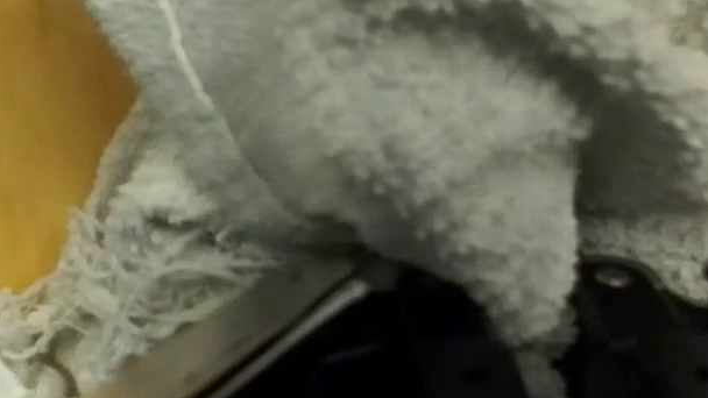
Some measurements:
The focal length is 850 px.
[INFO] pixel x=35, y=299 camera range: 189 mm
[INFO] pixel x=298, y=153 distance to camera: 112 mm
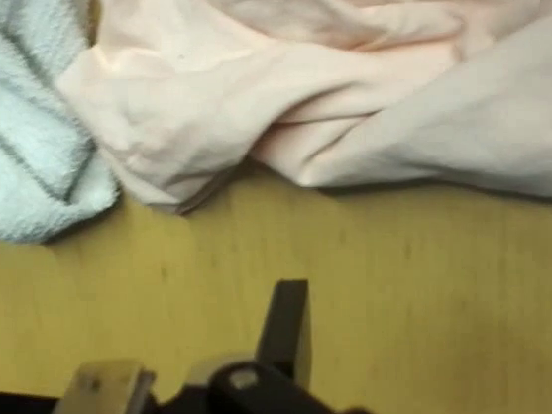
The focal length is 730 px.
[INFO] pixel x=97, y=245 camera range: 442 mm
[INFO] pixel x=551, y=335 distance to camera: 337 mm
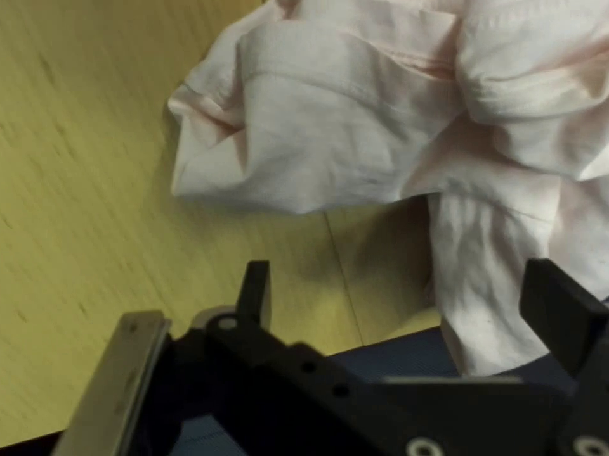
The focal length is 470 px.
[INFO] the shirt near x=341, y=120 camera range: 174 mm
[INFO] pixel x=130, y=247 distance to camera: 258 mm
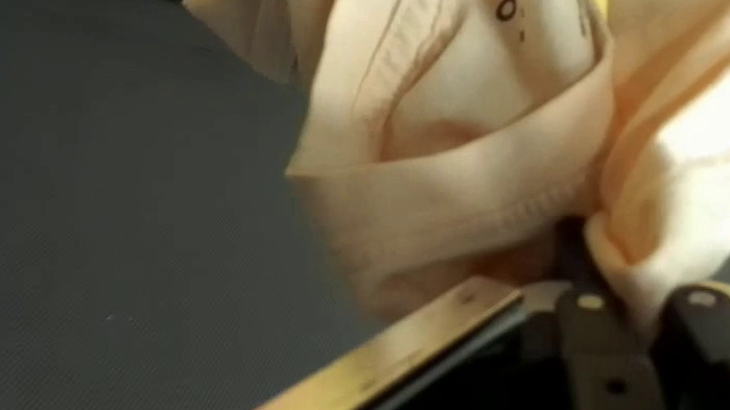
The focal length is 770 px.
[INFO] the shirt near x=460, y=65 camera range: 164 mm
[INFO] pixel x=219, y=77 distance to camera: 548 mm
